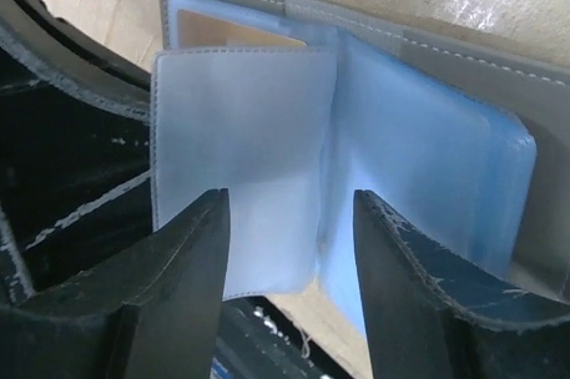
Along the direction of approach, how far does the gold credit card lie ahead of the tips? Tell me briefly. -> Approx. 2.4 inches.
How far to the side of the end effector does the gold credit card lie? Tell me briefly. -> 1.1 inches to the left, roughly.
